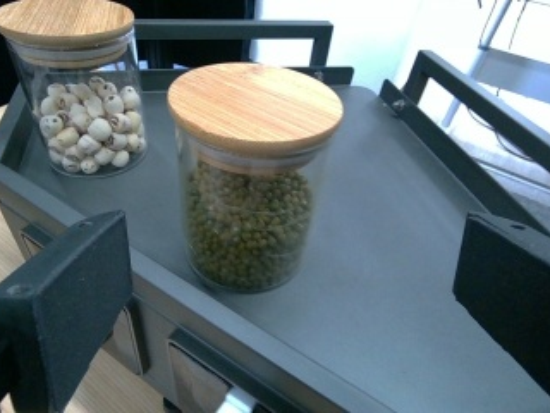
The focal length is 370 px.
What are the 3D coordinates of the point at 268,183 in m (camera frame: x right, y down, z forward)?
(-0.002, -0.008, 0.135)

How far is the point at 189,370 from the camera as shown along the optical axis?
17.0 cm

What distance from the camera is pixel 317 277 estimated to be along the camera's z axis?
19.1 cm

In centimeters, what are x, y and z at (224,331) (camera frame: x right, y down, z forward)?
(-2.0, 4.8, 14.3)

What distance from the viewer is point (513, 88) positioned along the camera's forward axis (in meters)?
1.537

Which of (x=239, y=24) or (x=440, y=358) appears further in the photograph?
(x=239, y=24)

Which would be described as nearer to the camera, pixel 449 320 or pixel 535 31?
pixel 449 320

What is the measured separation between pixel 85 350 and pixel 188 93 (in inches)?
3.79

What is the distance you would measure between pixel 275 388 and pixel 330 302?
0.051 meters

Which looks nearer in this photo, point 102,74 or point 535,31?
point 102,74

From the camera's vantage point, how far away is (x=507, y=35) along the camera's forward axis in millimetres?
1612

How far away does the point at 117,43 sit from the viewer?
18.8 centimetres

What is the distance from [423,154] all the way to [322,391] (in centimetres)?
21.2

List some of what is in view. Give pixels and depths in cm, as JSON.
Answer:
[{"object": "round bamboo lid", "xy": [255, 109], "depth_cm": 13.4}, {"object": "matching bamboo lid", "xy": [66, 21], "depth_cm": 18.1}]

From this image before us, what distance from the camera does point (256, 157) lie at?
0.410ft

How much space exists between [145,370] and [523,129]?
26.3 cm

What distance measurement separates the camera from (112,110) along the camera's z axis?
0.685 feet

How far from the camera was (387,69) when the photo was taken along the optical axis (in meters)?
1.620
